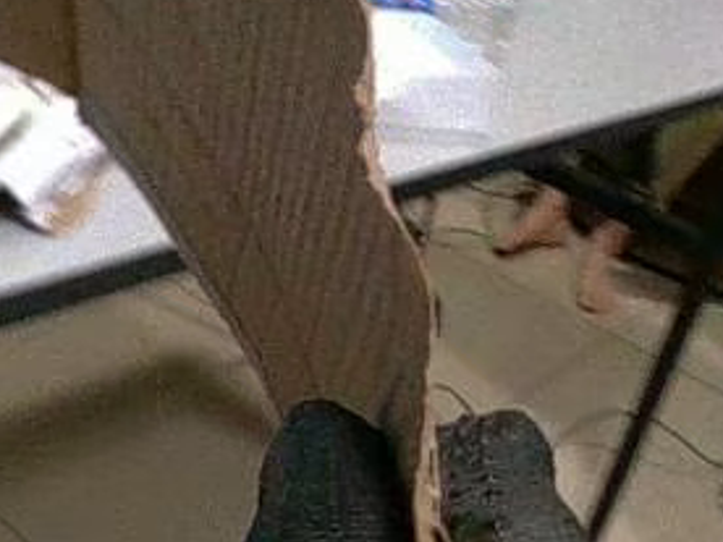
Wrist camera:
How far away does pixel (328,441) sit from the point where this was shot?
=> Somewhere near 8.3cm.
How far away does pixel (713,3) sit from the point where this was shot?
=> Somewhere near 92.0cm.
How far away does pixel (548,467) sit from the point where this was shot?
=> Somewhere near 8.4cm.
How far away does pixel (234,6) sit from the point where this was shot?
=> Somewhere near 12.0cm.
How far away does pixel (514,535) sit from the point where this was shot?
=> Somewhere near 7.0cm.
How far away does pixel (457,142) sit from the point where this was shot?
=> Somewhere near 53.5cm.
